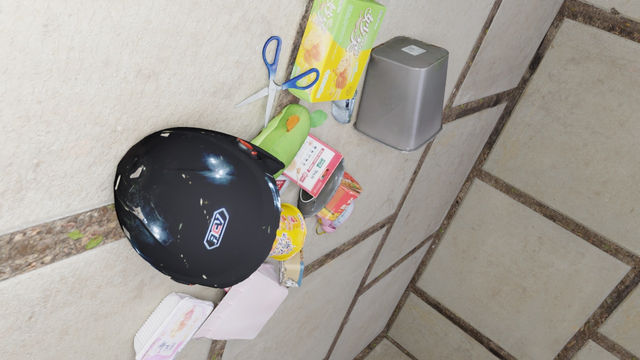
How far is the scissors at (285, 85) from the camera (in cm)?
84.0
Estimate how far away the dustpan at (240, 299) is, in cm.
119.3
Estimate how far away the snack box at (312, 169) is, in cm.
104.6
